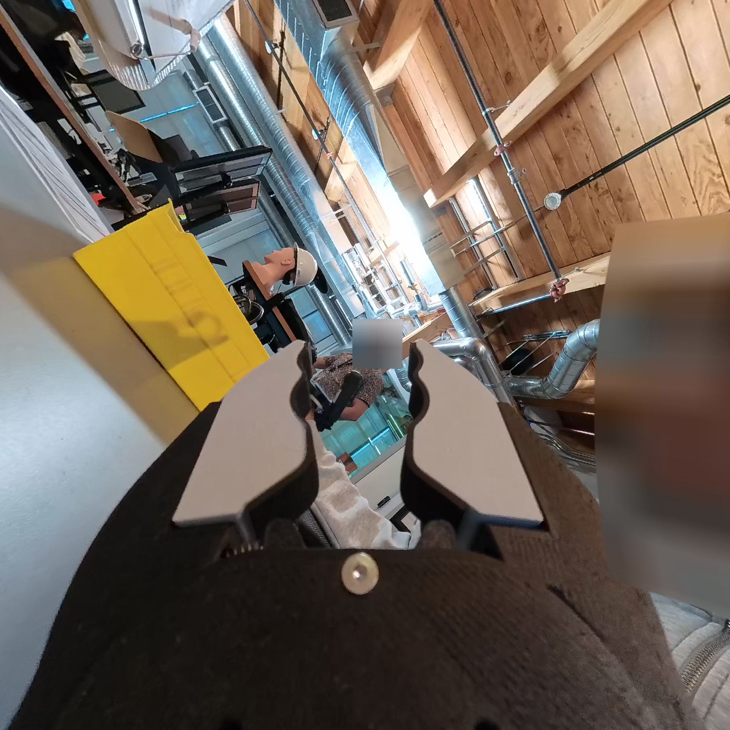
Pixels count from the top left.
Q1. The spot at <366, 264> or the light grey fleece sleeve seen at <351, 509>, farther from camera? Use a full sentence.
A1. Looking at the spot at <366, 264> and the light grey fleece sleeve seen at <351, 509>, the one further back is the spot at <366, 264>.

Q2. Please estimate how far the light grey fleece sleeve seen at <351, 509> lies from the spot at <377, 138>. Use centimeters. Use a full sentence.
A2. The direct distance between the light grey fleece sleeve seen at <351, 509> and the spot at <377, 138> works out to 309.0 centimeters.

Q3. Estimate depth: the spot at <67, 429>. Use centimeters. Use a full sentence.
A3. The camera sees the spot at <67, 429> at a depth of 14.2 centimeters.

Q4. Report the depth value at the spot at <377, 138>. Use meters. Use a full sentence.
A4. From the lens, the spot at <377, 138> is about 2.641 meters away.

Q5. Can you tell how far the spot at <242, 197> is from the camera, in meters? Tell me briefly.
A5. The spot at <242, 197> is at a depth of 1.359 meters.

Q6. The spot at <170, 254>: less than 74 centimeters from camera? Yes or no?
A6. Yes.

